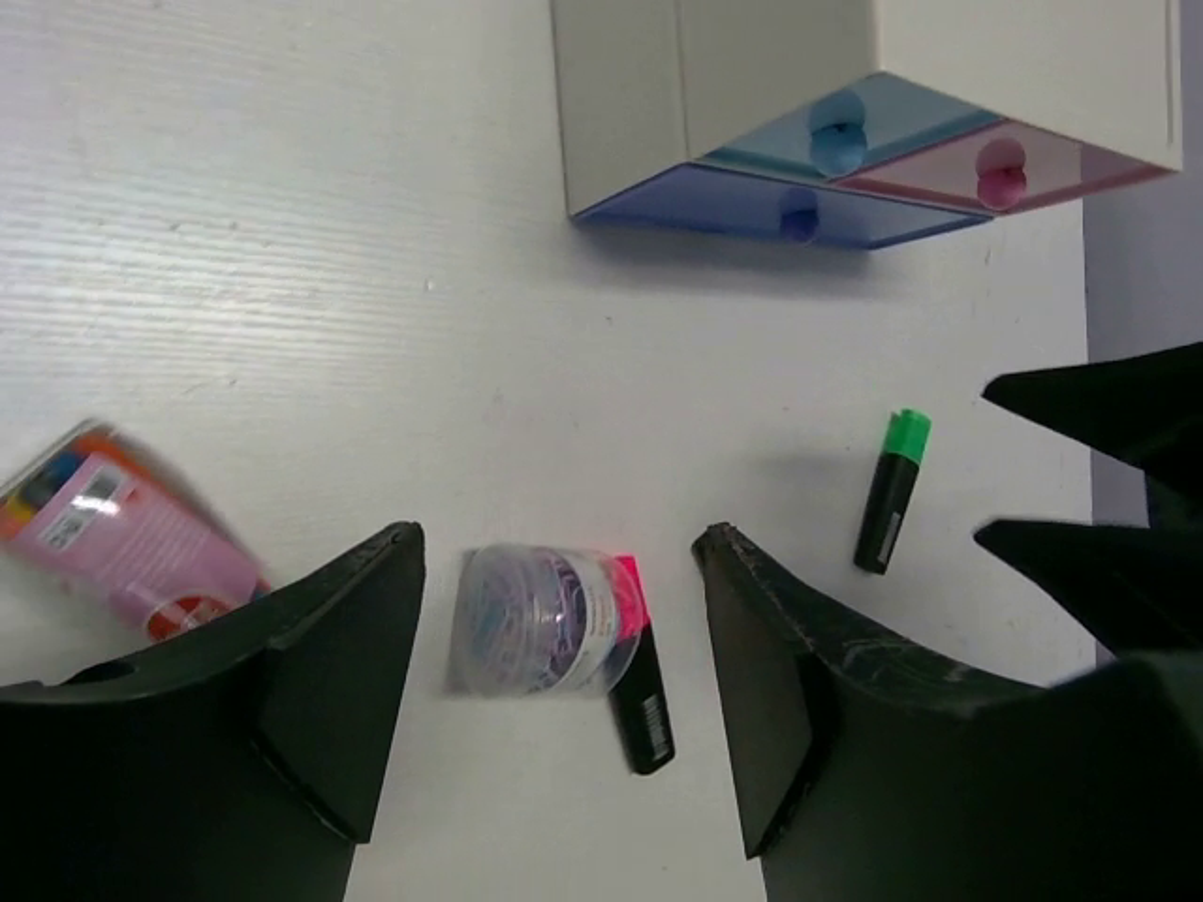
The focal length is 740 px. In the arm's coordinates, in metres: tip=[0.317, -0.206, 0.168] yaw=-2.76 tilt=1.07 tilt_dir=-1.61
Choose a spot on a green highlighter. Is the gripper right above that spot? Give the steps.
Green highlighter: pixel (895, 474)
Where the gripper would land: (324, 517)
Error right in the image ≈ 0.338 m
Error up in the image ≈ 0.022 m
Image right, in the arm's axes = (cos(yaw), sin(yaw)) = (cos(-2.76), sin(-2.76)) = (-0.928, -0.372)
Image up, in the arm's axes = (-sin(yaw), cos(yaw)) = (0.372, -0.928)
Move = error right × image right + error up × image up = 0.338 × (-0.928, -0.372) + 0.022 × (0.372, -0.928) = (-0.305, -0.146) m
Goal = tip + move = (0.317, -0.206) + (-0.305, -0.146) = (0.012, -0.352) m
Distance to move = √((-0.305)² + (-0.146)²) = 0.338 m
Lined up (within 0.02 m)? 0.338 ≥ 0.02, so no
